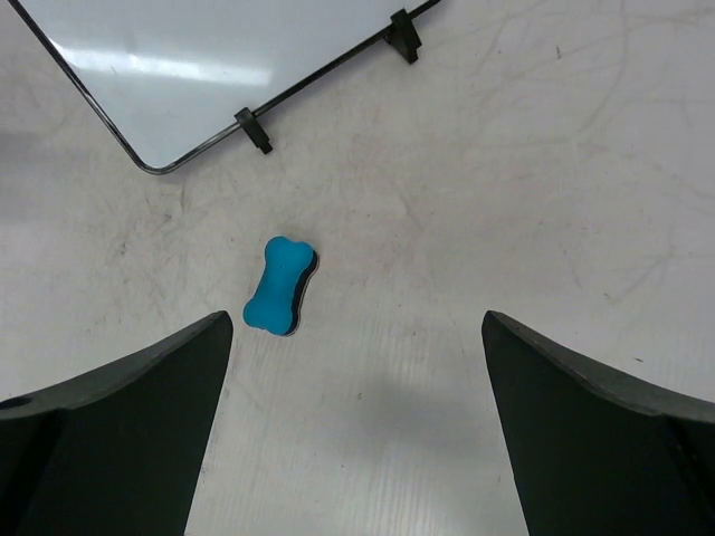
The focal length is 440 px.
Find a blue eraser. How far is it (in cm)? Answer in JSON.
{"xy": [272, 312], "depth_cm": 32.0}
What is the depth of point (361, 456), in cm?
30.5
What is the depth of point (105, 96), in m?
0.336
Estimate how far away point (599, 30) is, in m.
0.352
